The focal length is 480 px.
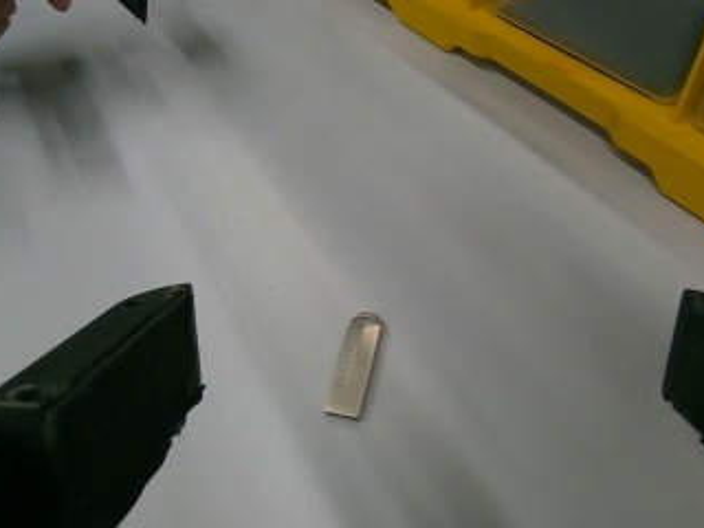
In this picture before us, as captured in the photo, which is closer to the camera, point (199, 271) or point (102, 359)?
point (102, 359)

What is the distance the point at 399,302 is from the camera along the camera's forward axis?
0.599ft

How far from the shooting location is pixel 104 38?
1.168 feet

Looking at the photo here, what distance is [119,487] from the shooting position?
66 mm

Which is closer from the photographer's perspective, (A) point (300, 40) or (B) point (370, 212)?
(B) point (370, 212)

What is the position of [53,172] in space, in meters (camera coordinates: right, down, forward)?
(-0.164, -0.050, 0.273)

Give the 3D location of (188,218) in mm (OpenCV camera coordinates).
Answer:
(-77, -21, 232)

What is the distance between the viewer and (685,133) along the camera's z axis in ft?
0.555

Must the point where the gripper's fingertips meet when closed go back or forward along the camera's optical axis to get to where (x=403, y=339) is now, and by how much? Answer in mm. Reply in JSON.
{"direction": "forward", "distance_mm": 62}

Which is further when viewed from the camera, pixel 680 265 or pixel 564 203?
pixel 564 203

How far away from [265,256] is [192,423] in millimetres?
73

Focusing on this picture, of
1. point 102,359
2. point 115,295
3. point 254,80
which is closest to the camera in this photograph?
point 102,359

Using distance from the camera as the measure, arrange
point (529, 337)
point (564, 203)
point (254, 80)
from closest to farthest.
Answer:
point (529, 337) → point (564, 203) → point (254, 80)

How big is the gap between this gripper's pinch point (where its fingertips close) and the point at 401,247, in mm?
87

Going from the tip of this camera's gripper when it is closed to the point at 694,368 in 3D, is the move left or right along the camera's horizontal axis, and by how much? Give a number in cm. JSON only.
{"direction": "right", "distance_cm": 4.3}

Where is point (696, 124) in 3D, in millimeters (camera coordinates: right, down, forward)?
(127, -52, 168)

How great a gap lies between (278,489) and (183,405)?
8.6 cm

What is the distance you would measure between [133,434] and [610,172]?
20.1 centimetres

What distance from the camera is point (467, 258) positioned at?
0.617ft

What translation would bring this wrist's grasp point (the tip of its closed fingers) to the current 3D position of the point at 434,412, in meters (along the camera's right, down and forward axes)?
(0.011, 0.042, 0.044)

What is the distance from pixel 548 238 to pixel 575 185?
0.102 feet

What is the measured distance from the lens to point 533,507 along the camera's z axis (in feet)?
0.442

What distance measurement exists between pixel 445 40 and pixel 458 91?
0.036 metres

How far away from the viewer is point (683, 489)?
12.9 cm

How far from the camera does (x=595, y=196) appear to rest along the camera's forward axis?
192 millimetres

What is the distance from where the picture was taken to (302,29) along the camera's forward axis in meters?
0.314

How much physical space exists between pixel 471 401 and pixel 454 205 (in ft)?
0.282
